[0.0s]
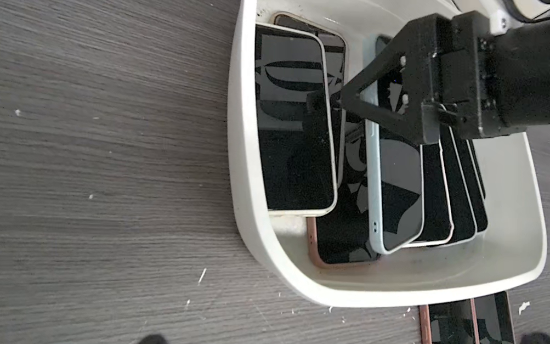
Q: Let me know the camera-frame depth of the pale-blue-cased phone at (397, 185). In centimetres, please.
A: 29.9 cm
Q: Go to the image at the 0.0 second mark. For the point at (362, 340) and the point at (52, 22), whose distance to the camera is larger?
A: the point at (362, 340)
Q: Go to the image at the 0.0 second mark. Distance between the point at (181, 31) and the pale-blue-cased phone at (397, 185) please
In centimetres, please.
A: 20.7 cm
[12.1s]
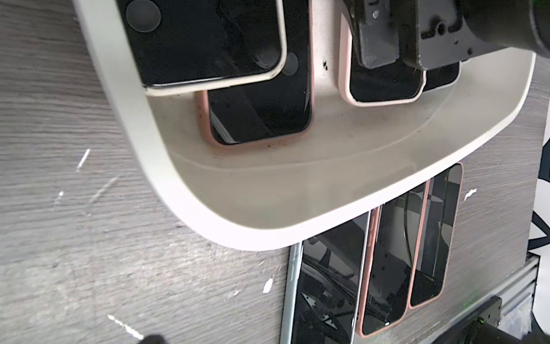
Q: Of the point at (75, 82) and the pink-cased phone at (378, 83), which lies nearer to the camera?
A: the point at (75, 82)
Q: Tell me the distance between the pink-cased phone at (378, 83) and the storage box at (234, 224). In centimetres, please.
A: 16.6 cm
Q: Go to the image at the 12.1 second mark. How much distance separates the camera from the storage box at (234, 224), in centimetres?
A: 13.9 cm
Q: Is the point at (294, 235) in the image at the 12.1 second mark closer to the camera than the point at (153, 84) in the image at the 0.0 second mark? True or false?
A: true
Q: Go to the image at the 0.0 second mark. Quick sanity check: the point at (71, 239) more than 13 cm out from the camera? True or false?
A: true
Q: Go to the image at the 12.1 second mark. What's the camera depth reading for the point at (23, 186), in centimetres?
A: 17.3 cm
